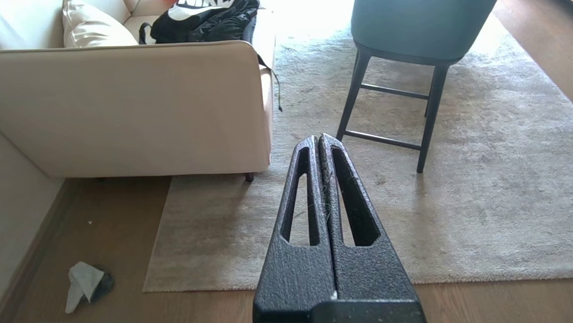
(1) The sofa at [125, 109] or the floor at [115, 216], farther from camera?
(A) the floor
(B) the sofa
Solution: (A)
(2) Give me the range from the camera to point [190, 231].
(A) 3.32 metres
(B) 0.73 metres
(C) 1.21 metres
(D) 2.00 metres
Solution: (C)
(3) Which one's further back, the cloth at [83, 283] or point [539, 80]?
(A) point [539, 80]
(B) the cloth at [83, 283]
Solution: (A)
